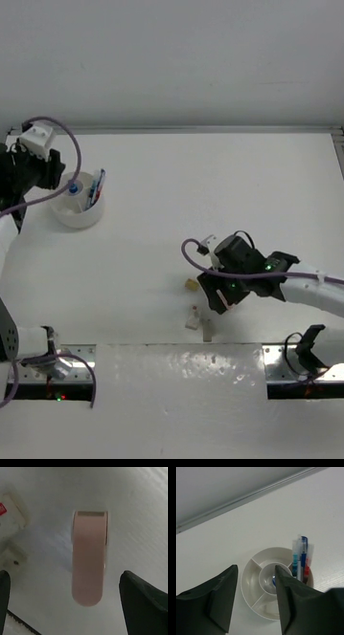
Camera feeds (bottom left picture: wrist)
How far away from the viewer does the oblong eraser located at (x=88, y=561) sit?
The oblong eraser located at (x=88, y=561) sits 6.4 in from the camera.
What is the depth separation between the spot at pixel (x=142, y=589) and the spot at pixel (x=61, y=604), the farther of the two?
The difference in camera distance, the spot at pixel (x=61, y=604) minus the spot at pixel (x=142, y=589), is 4.4 in.
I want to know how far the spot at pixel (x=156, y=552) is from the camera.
Measured from the camera, the spot at pixel (x=156, y=552) is 7.6 in away.
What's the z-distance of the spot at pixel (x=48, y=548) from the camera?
Looking through the camera, the spot at pixel (x=48, y=548) is about 7.8 in away.
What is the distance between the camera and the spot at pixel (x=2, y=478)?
From where the picture was taken, the spot at pixel (x=2, y=478) is about 7.0 in away.
